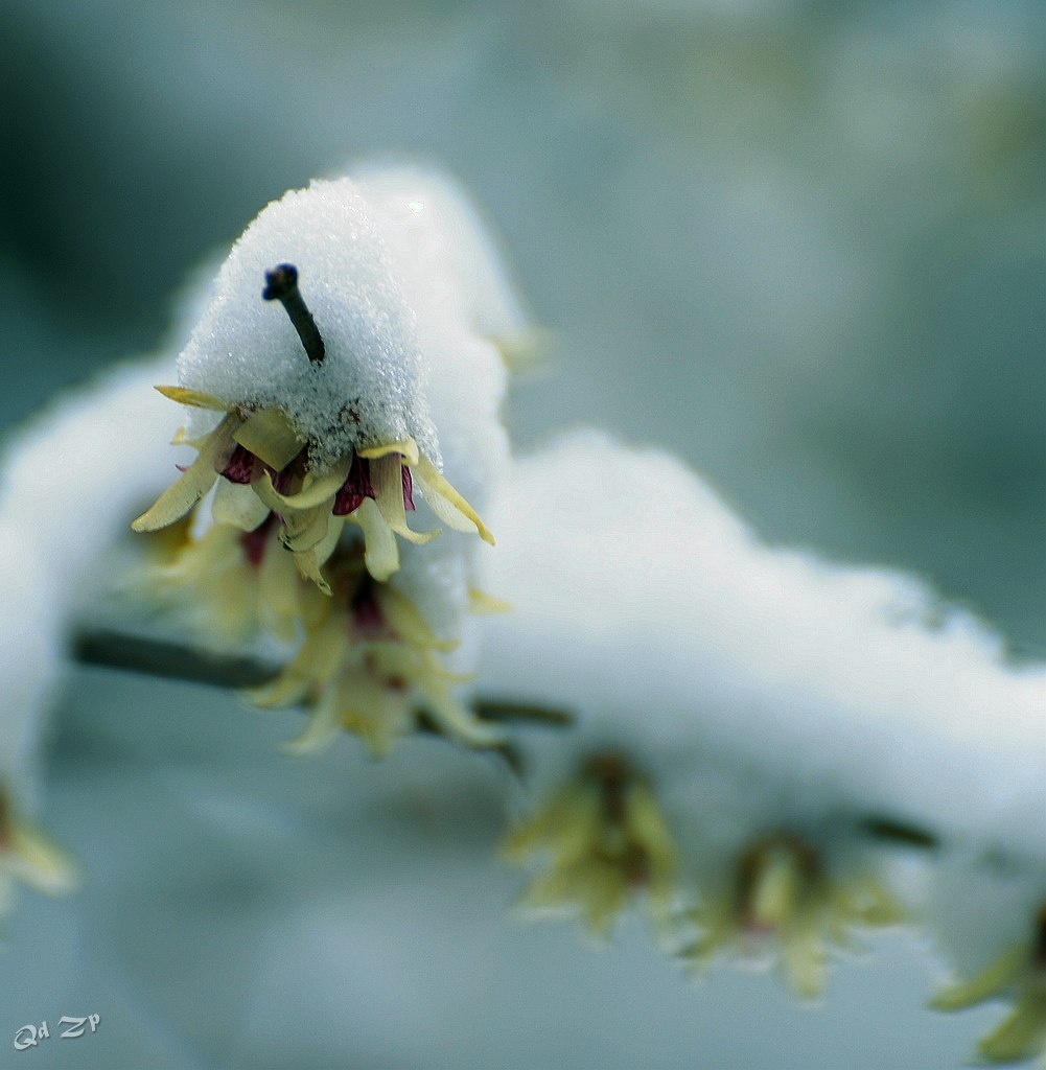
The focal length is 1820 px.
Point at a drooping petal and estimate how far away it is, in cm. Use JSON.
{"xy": [190, 481], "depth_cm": 13.0}
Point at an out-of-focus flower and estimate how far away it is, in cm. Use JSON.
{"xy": [370, 668], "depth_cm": 15.8}
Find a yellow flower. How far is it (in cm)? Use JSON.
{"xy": [305, 489], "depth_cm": 12.7}
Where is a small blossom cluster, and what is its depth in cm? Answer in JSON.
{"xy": [329, 471], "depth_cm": 12.7}
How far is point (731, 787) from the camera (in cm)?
18.5
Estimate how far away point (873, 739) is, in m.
0.182
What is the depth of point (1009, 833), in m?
0.178
